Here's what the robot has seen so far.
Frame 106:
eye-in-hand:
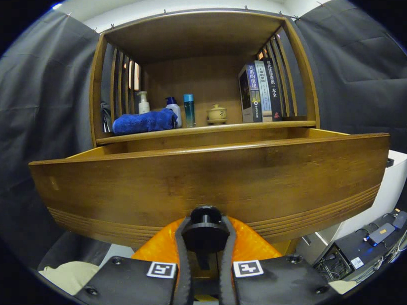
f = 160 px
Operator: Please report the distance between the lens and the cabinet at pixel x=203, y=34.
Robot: roughly 16.8 inches
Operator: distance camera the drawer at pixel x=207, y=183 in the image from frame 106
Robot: roughly 5.3 inches
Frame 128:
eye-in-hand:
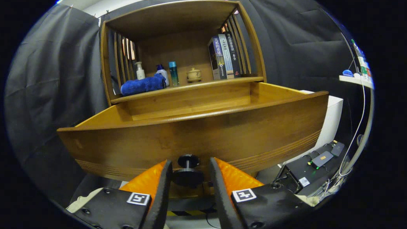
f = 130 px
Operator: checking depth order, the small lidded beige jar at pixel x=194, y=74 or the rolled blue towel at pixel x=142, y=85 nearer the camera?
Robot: the rolled blue towel
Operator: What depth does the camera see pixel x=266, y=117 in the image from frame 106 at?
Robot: roughly 19.8 inches
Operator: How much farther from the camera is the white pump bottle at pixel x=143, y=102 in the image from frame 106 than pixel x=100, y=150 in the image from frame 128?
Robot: 17.9 inches
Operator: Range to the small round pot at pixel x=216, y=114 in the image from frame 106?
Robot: roughly 23.6 inches
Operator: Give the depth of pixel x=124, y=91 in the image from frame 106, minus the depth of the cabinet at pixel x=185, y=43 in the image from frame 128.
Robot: -5.4 inches
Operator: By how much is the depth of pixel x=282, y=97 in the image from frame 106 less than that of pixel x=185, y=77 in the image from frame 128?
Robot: 9.5 inches
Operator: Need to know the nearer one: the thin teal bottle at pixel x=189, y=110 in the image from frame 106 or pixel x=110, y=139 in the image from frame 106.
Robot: pixel x=110, y=139 in the image from frame 106
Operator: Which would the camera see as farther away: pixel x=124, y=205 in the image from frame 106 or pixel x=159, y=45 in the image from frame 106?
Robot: pixel x=159, y=45 in the image from frame 106
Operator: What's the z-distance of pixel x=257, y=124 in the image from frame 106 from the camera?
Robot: roughly 13.3 inches
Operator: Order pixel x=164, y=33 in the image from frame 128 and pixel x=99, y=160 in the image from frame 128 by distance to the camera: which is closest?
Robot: pixel x=99, y=160 in the image from frame 128
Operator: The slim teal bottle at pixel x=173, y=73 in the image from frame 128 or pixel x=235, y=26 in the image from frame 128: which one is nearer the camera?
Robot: pixel x=235, y=26 in the image from frame 128
